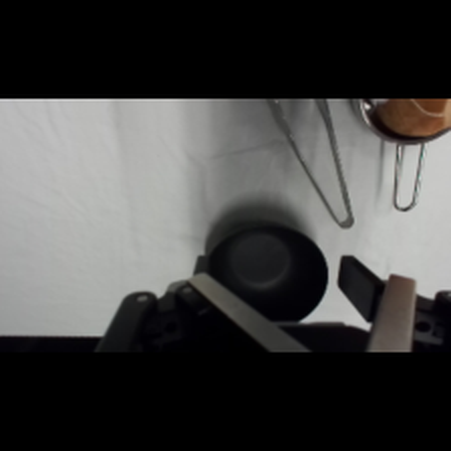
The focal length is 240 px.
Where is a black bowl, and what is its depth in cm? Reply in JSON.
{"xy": [280, 272], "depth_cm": 39.7}
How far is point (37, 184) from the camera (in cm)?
35.8
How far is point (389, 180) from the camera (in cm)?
34.1
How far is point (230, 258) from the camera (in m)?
0.387
